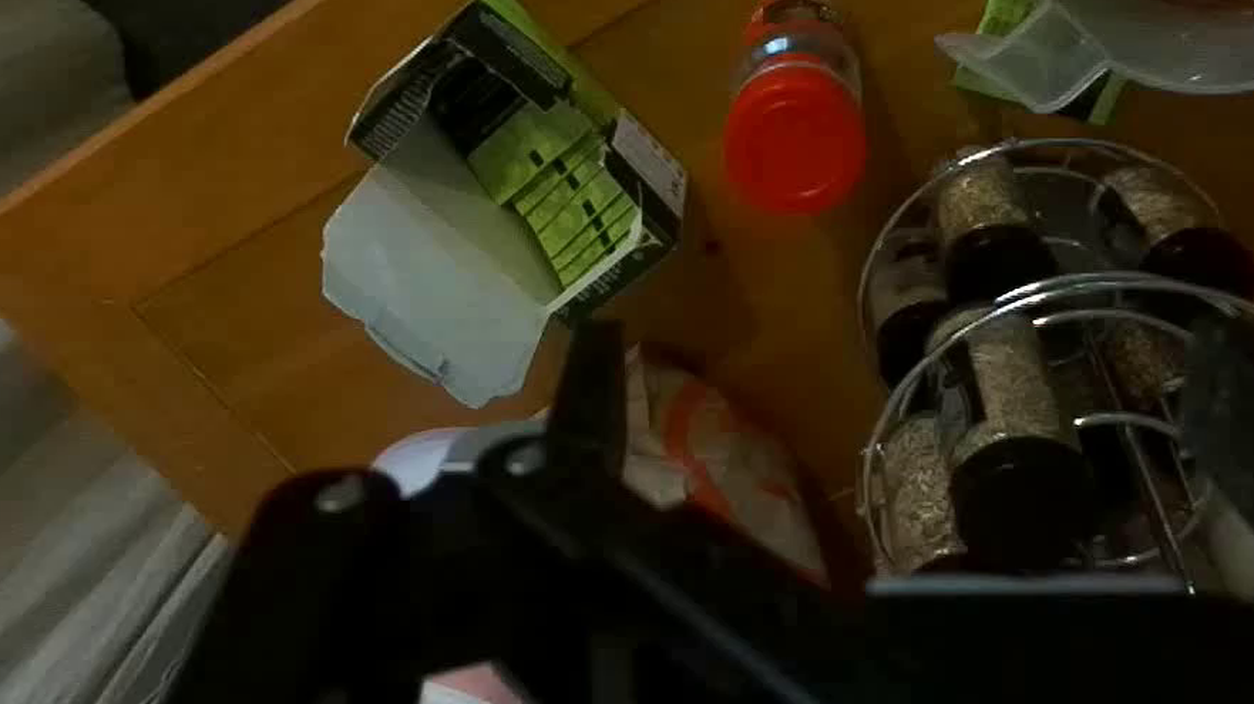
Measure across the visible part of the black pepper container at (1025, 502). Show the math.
Actual span ≈ 4.0 cm
Opposite edges: (946, 457), (1076, 432)
Span in pixels = √((1076 − 946)² + (457 − 432)²) = 132 px
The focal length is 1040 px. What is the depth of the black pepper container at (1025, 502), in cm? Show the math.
Distance from the camera = focal length × actual span ÷ span in pixels = 1040 × 4.0 ÷ 132 = 31.5 cm
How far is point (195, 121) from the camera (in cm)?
54.7
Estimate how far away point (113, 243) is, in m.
0.591
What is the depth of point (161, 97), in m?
0.552
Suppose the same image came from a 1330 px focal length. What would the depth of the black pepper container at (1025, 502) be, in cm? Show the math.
Distance from the camera = focal length × actual span ÷ span in pixels = 1330 × 4.0 ÷ 132 = 40.3 cm
